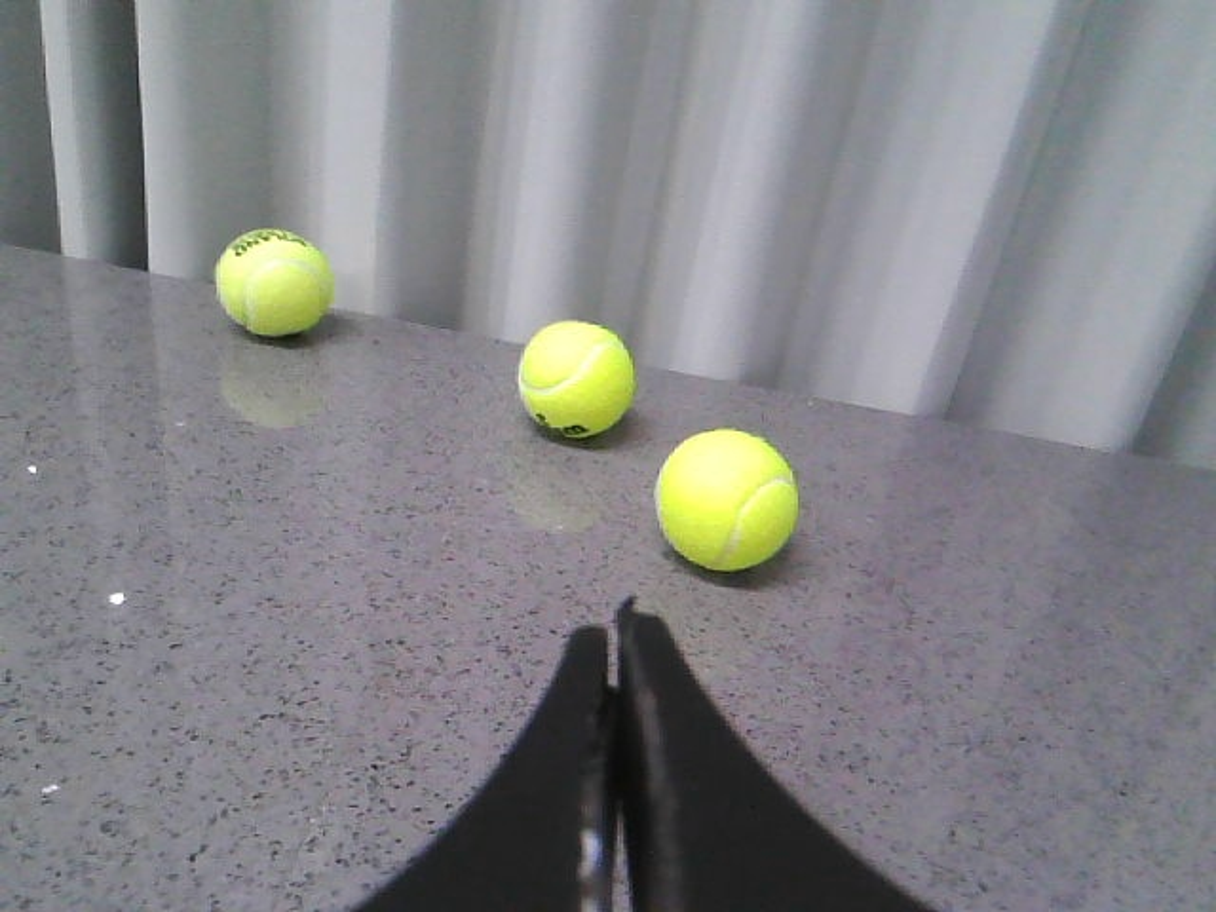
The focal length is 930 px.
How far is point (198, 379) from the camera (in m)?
0.54
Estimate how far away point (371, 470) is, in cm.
47.9
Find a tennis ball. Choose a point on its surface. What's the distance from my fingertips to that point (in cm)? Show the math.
Where the fingertips would meet: at (626, 690), depth ≈ 11.7 cm
Tennis ball: at (724, 489), depth ≈ 41.6 cm
Ahead = object depth − fingertip depth = 41.6 − 11.7 = 29.9 cm
Right of the fingertips ≈ 5.2 cm
Down from the fingertips ≈ -0.7 cm
Straight-line distance = √(ahead² + right² + down²) = √(29.9² + 5.2² + (-0.7)²) = 30.4 cm
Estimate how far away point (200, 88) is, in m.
0.62
